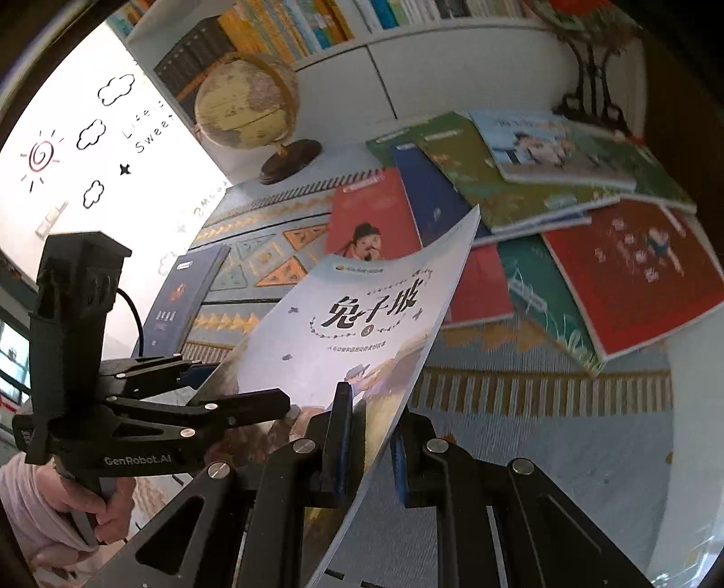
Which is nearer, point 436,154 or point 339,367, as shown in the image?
point 339,367

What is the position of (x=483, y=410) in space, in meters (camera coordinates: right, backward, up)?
(0.079, -0.168, -0.060)

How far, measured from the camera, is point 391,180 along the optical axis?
1.007ft

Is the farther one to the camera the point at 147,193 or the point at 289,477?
the point at 147,193

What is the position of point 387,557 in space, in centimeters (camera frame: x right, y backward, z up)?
(1.5, -13.9, -16.0)

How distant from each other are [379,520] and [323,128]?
0.653 metres

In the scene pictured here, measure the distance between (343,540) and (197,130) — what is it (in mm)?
854

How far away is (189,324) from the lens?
13.41 inches

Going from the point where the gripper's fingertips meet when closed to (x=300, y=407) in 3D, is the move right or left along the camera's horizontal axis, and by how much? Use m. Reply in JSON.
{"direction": "left", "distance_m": 0.040}

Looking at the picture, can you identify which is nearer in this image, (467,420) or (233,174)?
(467,420)

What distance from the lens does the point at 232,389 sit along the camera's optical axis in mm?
178

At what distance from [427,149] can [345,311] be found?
24.3 cm

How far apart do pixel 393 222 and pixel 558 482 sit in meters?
0.267

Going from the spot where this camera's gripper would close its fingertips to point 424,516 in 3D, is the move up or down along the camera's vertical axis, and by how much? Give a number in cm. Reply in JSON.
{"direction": "down", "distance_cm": 9.1}

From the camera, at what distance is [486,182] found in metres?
0.231

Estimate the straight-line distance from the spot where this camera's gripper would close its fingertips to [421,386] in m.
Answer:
0.075

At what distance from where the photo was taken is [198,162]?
1.483 meters

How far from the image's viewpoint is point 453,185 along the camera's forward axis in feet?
0.817

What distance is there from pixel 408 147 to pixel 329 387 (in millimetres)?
326

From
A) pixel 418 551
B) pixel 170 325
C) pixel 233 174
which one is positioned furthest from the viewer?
pixel 233 174

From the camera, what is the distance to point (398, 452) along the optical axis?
0.082 meters

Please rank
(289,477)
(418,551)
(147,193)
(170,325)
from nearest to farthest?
(289,477)
(418,551)
(170,325)
(147,193)

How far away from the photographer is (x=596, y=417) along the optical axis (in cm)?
13.1

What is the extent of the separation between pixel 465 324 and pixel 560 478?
133 millimetres

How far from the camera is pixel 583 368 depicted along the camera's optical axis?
149 millimetres

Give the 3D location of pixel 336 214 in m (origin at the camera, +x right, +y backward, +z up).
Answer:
(-0.033, -0.317, 0.128)

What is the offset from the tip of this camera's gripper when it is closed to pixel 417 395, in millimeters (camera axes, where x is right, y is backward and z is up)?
(36, -62, -16)
